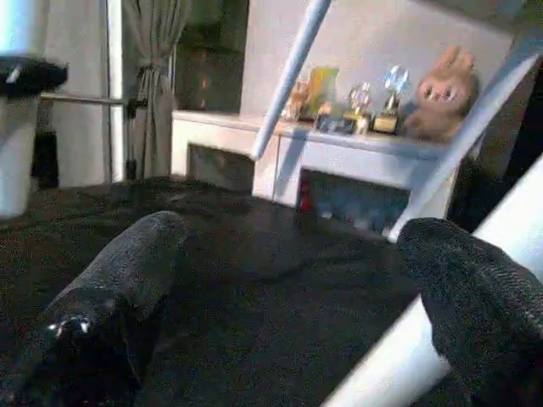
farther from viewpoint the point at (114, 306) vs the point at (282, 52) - the point at (282, 52)
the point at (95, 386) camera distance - 6.1 cm
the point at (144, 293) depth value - 7.2 cm
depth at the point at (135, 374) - 6.8 cm
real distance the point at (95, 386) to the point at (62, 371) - 0.8 cm
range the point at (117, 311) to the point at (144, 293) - 1.0 cm
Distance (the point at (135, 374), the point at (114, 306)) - 1.7 cm
